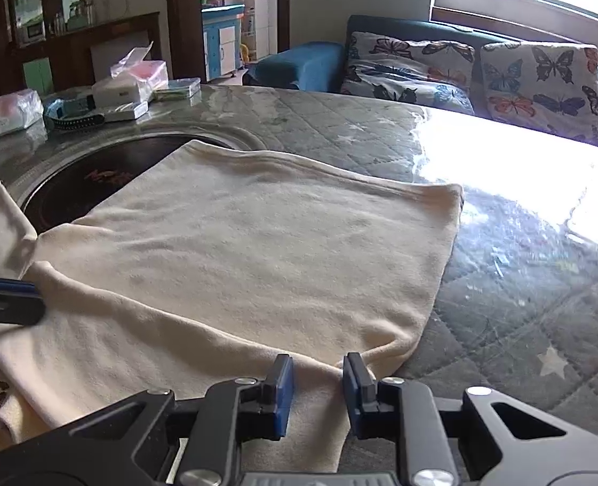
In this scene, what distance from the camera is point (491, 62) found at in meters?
1.596

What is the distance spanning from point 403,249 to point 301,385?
0.137 metres

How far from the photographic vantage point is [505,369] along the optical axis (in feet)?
0.606

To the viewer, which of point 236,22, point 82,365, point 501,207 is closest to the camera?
point 82,365

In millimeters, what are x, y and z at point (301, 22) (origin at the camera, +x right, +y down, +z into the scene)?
(0, -1253, 2009)

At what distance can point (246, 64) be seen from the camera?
12.908 ft

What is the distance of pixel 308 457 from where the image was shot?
0.137 metres

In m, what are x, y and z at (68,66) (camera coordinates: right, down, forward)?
(-1.595, -1.237, 2.216)

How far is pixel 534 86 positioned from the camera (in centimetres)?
152.0

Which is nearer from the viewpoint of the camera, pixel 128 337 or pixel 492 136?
pixel 128 337

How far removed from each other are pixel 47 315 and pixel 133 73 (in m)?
0.485

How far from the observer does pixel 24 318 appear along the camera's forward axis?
0.190 meters

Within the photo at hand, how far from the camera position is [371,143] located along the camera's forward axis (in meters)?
0.425

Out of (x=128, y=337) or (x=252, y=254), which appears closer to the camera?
(x=128, y=337)

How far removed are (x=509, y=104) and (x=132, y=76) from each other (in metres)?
1.663

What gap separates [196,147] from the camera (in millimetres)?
402

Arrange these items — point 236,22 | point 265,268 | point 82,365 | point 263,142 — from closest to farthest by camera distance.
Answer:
point 82,365 → point 265,268 → point 263,142 → point 236,22

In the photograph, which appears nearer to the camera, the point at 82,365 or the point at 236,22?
the point at 82,365

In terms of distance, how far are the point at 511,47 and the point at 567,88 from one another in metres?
0.331

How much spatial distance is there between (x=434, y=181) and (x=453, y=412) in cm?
30.0

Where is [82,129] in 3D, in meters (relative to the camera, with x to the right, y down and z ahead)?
(-0.322, -0.172, 0.514)

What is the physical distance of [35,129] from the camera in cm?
55.6

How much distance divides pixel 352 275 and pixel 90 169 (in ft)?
1.101
